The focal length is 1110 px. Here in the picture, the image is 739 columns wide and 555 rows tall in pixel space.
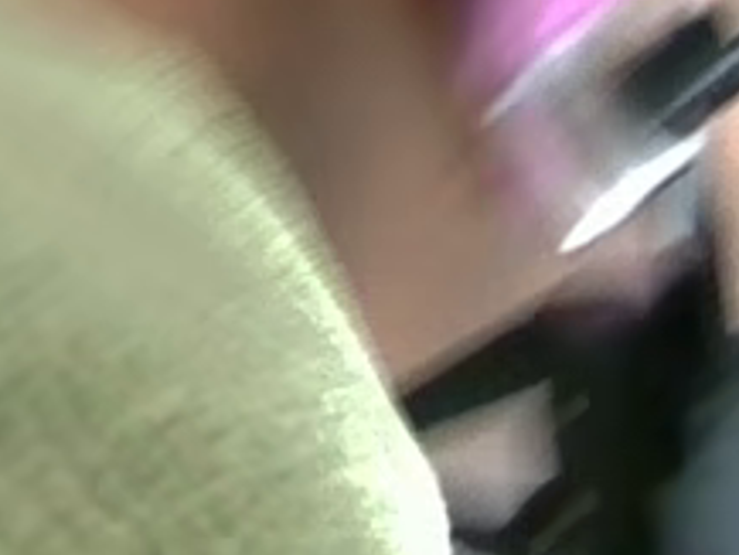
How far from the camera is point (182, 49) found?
0.26 meters

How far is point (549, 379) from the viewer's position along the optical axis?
243 mm

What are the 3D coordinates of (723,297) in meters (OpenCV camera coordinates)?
(0.073, 0.004, 0.232)

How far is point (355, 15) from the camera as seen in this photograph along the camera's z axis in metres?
0.35

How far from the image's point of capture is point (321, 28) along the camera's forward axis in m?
0.33

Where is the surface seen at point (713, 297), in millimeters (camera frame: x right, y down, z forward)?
(71, 4, 233)

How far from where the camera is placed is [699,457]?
0.23 meters

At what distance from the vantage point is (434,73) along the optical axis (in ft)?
1.36

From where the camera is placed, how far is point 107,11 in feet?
0.77

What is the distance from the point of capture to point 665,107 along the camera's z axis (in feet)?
0.78

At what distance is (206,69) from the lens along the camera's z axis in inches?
10.71

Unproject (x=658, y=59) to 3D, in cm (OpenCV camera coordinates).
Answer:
(6.1, -4.7, 23.9)
